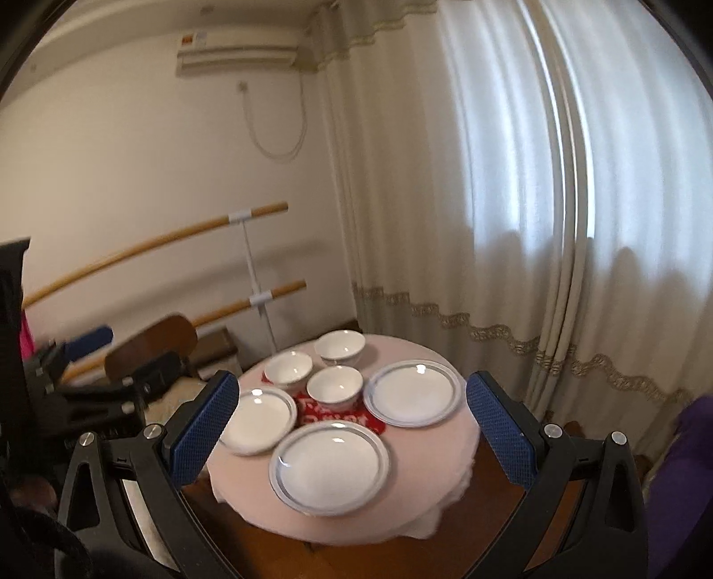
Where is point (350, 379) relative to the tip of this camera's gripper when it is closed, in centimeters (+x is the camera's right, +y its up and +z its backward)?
(-0.1, -14.3, -46.4)

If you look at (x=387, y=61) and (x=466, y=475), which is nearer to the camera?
(x=466, y=475)

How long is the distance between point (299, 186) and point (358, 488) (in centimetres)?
187.7

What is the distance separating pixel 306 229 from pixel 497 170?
4.549 feet

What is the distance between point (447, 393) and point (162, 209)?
1711 millimetres

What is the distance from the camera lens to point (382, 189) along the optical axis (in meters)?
1.58

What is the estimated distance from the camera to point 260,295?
153.5 cm

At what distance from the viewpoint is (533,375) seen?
104.1 cm

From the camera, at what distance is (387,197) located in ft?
5.23

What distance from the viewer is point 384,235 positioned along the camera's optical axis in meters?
1.67

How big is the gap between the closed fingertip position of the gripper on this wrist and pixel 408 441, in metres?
0.41

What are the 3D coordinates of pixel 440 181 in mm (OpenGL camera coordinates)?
(443, 578, -1230)

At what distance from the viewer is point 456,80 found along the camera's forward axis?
89.6 cm

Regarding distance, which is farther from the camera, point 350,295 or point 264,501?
point 350,295

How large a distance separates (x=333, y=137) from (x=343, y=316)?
1469 millimetres

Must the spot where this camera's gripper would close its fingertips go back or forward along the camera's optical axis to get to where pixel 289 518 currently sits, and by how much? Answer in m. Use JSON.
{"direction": "forward", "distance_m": 0.203}

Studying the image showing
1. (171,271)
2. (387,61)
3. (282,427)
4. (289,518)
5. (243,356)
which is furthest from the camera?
(243,356)

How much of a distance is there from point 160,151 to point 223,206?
0.58m

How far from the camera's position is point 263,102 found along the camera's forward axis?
1.49 m

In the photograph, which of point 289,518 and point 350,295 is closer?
point 289,518

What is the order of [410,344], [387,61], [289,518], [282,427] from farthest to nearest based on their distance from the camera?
[387,61] → [410,344] → [282,427] → [289,518]

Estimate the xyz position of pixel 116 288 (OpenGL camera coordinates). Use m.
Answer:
(-1.428, 0.057, -1.243)

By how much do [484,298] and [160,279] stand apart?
1.82 meters

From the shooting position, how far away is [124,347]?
79.2 centimetres

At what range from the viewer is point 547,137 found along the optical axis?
699mm

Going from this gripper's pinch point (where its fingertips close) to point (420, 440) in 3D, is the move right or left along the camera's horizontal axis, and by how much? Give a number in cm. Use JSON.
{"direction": "right", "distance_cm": 12.7}

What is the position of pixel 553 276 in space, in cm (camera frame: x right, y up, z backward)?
(79.6, 8.4, -87.3)
